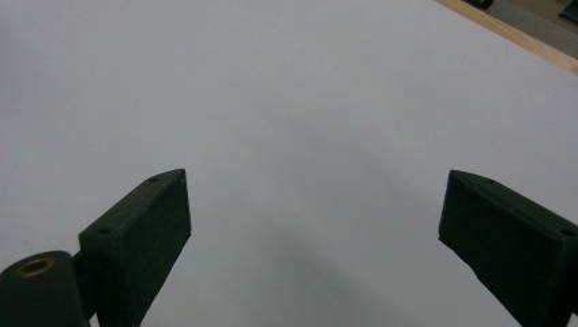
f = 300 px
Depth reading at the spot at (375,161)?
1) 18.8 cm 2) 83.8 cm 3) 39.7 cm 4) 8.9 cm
1
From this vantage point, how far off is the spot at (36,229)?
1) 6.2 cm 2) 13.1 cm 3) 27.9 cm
2
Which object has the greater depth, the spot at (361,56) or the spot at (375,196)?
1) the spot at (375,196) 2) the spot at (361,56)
2
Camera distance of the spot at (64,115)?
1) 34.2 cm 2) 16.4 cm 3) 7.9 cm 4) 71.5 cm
2
